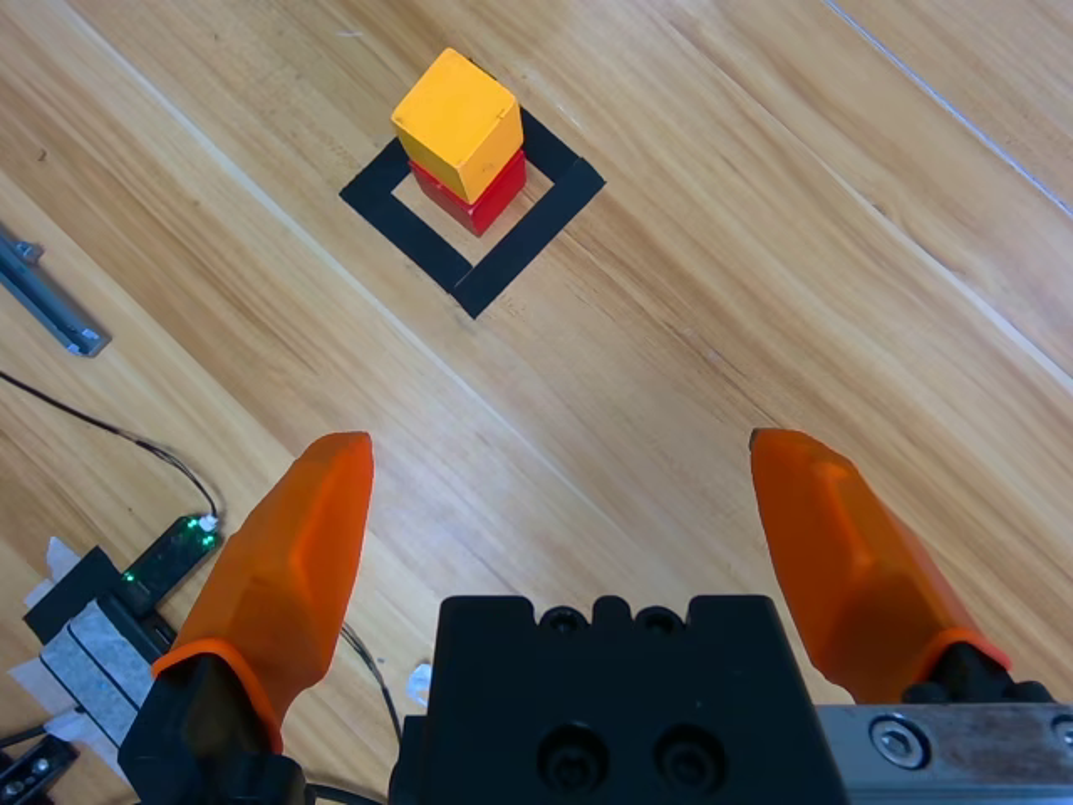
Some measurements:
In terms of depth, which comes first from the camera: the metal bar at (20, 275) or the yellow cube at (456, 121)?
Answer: The yellow cube.
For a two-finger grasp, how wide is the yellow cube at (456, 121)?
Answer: ~52 millimeters.
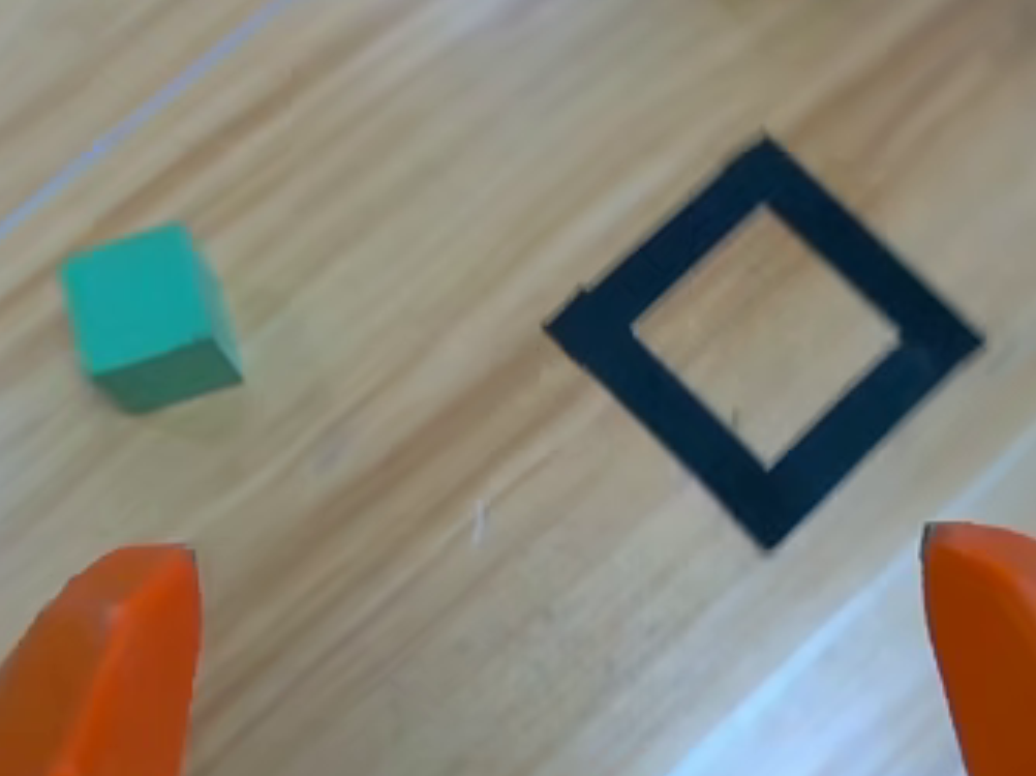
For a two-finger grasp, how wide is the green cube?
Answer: ~45 millimeters.
